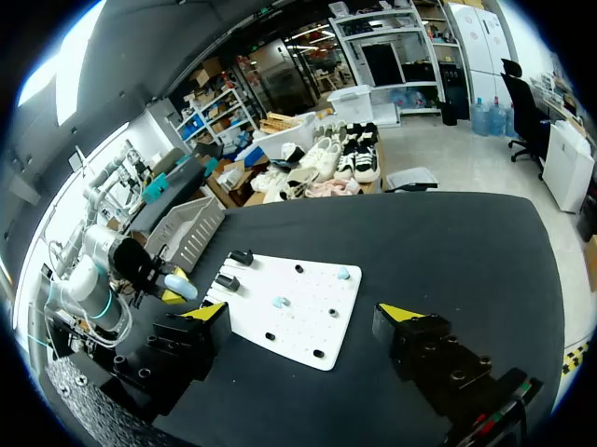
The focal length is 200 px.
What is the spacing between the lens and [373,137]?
0.95 metres

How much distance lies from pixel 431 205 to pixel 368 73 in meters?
2.73

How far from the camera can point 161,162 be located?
276.2cm

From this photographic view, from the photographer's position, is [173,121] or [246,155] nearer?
[246,155]

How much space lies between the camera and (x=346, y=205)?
39.8 cm

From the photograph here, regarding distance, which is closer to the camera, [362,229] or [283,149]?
[362,229]

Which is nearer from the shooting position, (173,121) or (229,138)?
(229,138)

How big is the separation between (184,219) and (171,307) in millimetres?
427

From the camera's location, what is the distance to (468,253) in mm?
218

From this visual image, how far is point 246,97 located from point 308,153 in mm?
2756

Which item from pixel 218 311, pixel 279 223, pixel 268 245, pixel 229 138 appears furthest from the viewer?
pixel 229 138

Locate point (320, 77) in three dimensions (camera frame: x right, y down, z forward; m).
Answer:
(0.463, -4.085, 3.930)

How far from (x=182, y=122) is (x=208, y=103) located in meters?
1.43

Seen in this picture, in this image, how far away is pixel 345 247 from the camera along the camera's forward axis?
1.076 feet

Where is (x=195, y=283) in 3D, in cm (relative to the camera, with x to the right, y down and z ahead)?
(-26.9, 12.5, 43.1)

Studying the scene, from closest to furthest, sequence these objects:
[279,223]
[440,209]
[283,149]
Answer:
[440,209], [279,223], [283,149]

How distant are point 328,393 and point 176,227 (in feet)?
2.64

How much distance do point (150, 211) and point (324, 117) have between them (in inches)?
71.53

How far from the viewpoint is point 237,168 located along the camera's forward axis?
1983 mm

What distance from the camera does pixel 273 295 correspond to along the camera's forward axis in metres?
0.31

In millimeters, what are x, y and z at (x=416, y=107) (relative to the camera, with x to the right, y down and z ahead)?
(1634, -1820, 2043)

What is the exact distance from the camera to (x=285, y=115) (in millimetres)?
3490

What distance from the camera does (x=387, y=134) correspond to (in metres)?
2.15
